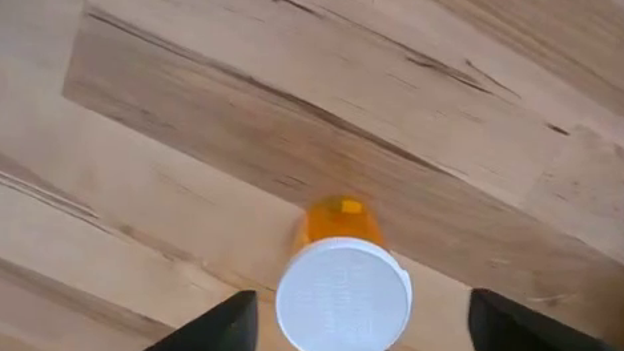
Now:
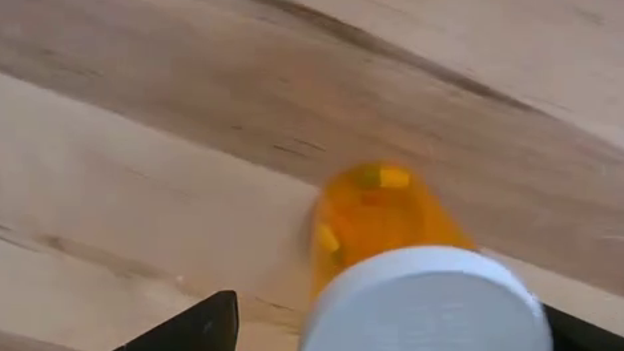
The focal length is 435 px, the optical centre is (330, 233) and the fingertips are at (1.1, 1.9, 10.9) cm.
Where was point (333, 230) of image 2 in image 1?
[309, 237]
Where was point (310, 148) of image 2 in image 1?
[300, 183]
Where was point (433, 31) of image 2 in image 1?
[381, 120]
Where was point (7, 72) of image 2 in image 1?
[119, 121]
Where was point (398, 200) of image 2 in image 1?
[352, 220]
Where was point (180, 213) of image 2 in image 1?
[211, 217]
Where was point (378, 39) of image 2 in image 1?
[347, 122]
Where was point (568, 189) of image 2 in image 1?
[467, 224]
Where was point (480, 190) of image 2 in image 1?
[409, 220]
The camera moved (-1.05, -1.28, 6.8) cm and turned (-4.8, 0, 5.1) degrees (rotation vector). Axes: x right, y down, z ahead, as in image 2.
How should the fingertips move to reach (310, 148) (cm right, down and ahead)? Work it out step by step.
Match in image 1: (300, 183)
Lens distortion: small
Without the rotation = (300, 183) rotated by (4.8, 0, -5.1) degrees = (294, 149)
Shift in x = 294 − 310 = -16 px
Pixels from centre = 294 − 330 = -36 px
Depth = (focal length × move right − pixels from centre × move ahead) ÷ shift = (435 × (-1.05) − (-36) × 6.8) ÷ (-16) = (-456.75 − (-244.8)) ÷ (-16) = -211.95 ÷ (-16) = 13.2 cm
Right of the camera = (x − centre x) × depth ÷ focal length = (310 − 330) × 13.2 ÷ 435 = -0.6 cm
Down from the camera = (y − centre y) × depth ÷ focal length = (148 − 233) × 13.2 ÷ 435 = -2.6 cm
Offset = (right, down, depth) − fingertips = (-0.6, -2.6, 13.2) − (1.1, 1.9, 10.9) = (-1.7, -4.5, 2.3) cm
Between the fingers? no
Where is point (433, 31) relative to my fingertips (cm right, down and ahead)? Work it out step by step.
Match in image 1: (381, 120)
Lens distortion: small
Without the rotation = (381, 120) rotated by (4.8, 0, -5.1) degrees = (370, 76)
Shift in x = 370 − 433 = -63 px
Pixels from centre = 370 − 330 = 40 px
Depth = (focal length × move right − pixels from centre × move ahead) ÷ shift = (435 × (-1.05) − 40 × 6.8) ÷ (-63) = (-456.75 − 272) ÷ (-63) = -728.75 ÷ (-63) = 11.6 cm
Right of the camera = (x − centre x) × depth ÷ focal length = (433 − 330) × 11.6 ÷ 435 = 2.7 cm
Down from the camera = (y − centre y) × depth ÷ focal length = (31 − 233) × 11.6 ÷ 435 = -5.4 cm
Offset = (right, down, depth) − fingertips = (2.7, -5.4, 11.6) − (1.1, 1.9, 10.9) = (1.6, -7.3, 0.7) cm
Between the fingers? no
